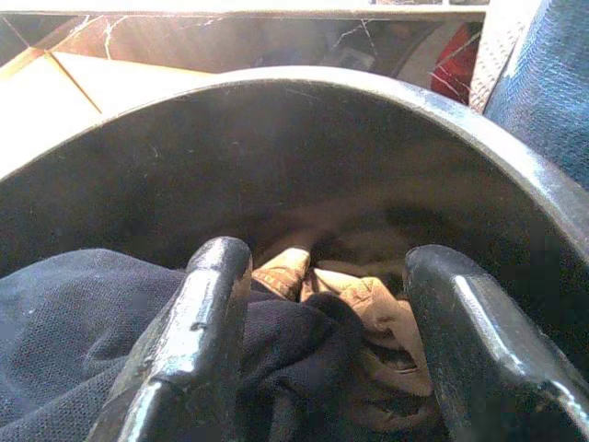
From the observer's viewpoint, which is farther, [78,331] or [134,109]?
[134,109]

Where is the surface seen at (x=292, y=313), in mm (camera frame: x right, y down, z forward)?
(-2, 37, 149)

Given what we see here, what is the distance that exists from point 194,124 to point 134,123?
2.8cm

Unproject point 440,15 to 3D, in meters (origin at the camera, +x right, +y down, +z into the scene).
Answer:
(0.115, -0.166, 0.303)

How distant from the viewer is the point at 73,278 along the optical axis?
5.30 inches

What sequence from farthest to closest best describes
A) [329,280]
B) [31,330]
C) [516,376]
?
[329,280] > [31,330] > [516,376]

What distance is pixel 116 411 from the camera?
5.5 centimetres

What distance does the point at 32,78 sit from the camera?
0.906 metres

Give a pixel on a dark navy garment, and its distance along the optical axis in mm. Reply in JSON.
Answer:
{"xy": [84, 332], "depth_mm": 120}

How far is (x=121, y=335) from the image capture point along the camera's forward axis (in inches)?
4.67

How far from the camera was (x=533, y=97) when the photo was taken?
20.7 centimetres

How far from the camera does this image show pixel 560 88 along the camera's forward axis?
7.29 inches

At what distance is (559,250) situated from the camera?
0.077 m

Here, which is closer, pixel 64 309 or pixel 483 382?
pixel 483 382

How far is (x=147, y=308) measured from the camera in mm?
126

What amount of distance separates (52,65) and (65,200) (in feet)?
3.133

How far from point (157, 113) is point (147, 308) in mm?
89

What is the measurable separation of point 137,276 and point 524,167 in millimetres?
130
